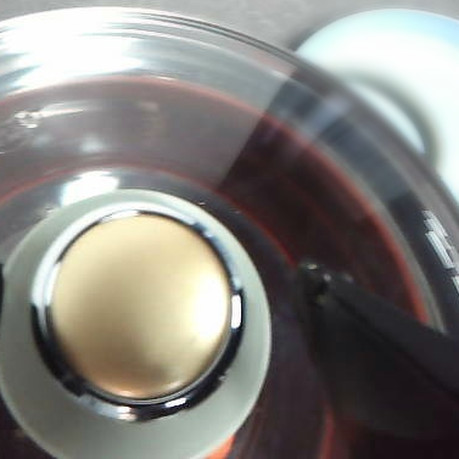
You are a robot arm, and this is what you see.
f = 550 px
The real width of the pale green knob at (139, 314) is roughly 3.8 cm.
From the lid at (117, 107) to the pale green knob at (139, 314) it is 12.0 cm.
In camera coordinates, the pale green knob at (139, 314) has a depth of 11.5 cm.
